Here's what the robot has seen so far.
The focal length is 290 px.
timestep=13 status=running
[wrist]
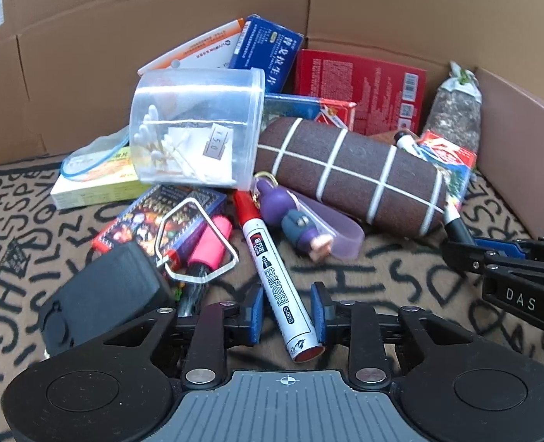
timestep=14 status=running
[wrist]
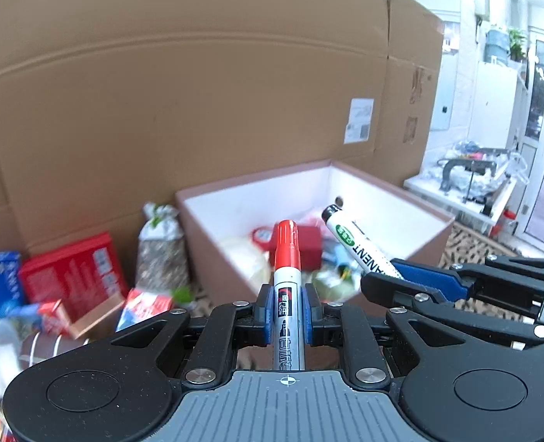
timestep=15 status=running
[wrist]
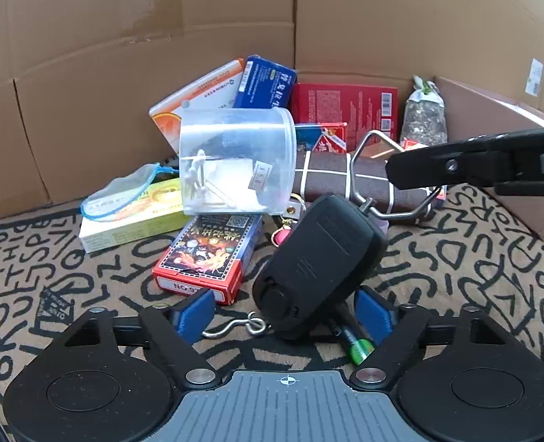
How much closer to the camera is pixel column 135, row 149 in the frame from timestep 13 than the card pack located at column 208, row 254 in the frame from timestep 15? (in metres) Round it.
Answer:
0.04 m
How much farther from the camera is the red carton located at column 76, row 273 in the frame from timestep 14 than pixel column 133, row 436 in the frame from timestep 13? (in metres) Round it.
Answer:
0.26 m
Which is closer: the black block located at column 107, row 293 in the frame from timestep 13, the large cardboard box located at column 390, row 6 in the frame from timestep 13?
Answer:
the black block
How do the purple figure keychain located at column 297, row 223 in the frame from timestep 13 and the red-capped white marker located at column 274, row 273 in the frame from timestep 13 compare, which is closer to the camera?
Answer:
the red-capped white marker
